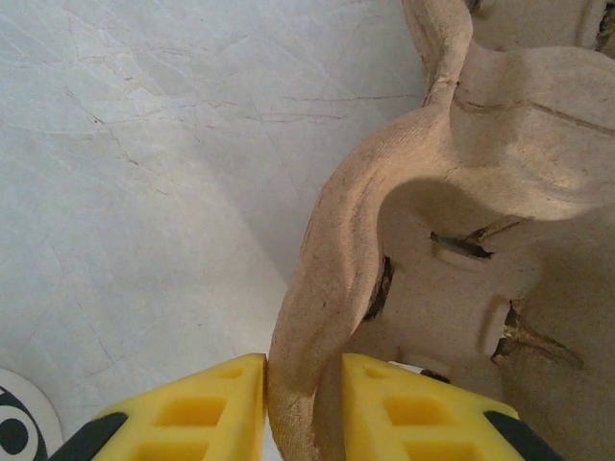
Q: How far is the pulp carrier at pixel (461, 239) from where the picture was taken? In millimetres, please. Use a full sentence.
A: From the lens, the pulp carrier at pixel (461, 239) is about 129 mm away.
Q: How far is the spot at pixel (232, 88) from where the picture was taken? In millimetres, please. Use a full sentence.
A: From the lens, the spot at pixel (232, 88) is about 133 mm away.
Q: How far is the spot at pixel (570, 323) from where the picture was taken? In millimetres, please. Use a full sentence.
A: From the lens, the spot at pixel (570, 323) is about 117 mm away.
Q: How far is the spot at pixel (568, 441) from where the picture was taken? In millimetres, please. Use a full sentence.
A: From the lens, the spot at pixel (568, 441) is about 109 mm away.
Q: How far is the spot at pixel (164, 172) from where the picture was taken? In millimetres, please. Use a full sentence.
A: From the lens, the spot at pixel (164, 172) is about 131 mm away.
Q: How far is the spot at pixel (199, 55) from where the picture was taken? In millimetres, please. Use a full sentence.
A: From the lens, the spot at pixel (199, 55) is about 132 mm away.
